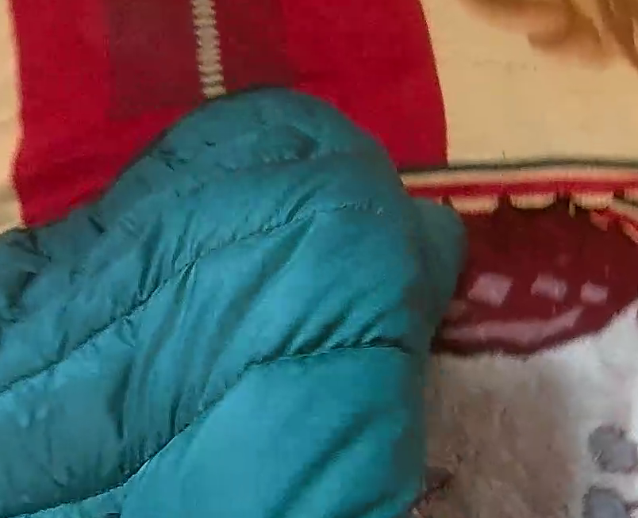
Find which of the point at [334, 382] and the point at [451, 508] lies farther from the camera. point at [451, 508]
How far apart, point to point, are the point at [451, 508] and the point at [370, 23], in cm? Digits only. 26.6
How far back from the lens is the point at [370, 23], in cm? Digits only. 28.2
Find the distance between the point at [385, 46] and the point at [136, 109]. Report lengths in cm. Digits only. 15.7
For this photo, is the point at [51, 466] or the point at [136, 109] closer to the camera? point at [51, 466]
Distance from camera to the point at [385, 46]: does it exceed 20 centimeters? Yes
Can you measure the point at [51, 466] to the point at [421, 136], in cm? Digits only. 25.5
